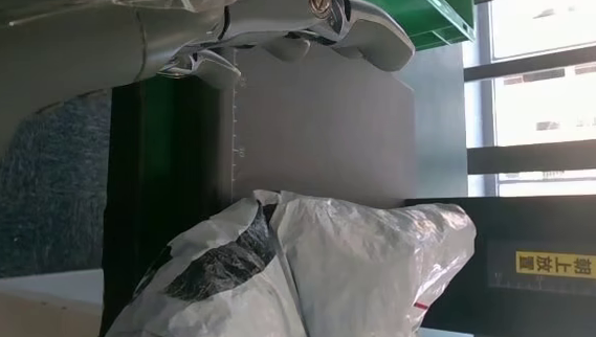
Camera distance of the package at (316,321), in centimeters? 21.7 centimeters
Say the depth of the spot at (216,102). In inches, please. 10.2 inches
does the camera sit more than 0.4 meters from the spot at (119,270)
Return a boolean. false
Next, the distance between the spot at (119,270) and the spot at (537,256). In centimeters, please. 33.9 centimeters
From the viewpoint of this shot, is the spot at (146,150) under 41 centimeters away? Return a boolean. true
